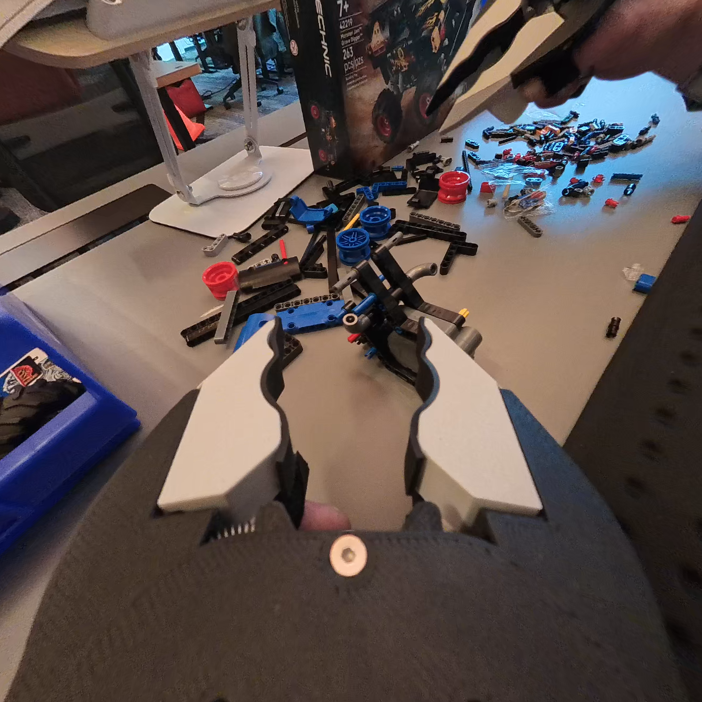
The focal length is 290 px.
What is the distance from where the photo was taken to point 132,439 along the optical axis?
19.9 centimetres

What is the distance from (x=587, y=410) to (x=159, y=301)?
0.346 meters

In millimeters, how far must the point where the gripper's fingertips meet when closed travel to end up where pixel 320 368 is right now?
70

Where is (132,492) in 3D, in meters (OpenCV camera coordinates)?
(-0.046, 0.030, 0.062)

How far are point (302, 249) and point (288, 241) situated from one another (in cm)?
2.5

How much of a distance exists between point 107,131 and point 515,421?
151.1 cm

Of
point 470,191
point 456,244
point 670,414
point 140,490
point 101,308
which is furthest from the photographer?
point 470,191

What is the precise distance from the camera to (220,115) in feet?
10.359

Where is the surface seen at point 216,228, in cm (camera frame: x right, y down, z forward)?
(-15.6, -14.2, 34.3)

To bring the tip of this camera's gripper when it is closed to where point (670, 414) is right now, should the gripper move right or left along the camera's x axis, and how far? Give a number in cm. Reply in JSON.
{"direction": "right", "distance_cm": 15.6}

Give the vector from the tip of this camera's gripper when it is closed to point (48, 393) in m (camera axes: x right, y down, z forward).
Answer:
(-0.169, 0.039, 0.012)

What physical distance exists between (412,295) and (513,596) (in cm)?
14.3

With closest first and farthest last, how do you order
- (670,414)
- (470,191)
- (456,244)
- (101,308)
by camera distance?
(670,414)
(456,244)
(101,308)
(470,191)

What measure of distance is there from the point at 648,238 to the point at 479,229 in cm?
13.1

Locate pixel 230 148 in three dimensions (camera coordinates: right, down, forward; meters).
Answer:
(-0.206, -0.348, 0.505)

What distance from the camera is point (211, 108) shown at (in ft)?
11.064

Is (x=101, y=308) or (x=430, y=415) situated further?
(x=101, y=308)

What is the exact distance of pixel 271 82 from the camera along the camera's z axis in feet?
11.438

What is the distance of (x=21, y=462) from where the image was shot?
0.140 meters

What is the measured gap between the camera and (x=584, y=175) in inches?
12.29

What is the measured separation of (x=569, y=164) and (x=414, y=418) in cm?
40.7

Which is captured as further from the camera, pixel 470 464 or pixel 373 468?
pixel 373 468

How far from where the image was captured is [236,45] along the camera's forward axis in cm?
314.0

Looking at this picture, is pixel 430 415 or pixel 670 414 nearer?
pixel 430 415

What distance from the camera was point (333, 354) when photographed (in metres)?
0.218

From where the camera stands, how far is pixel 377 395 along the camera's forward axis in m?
0.193

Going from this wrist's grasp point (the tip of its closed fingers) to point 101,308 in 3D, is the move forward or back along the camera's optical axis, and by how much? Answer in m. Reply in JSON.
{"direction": "forward", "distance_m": 0.136}
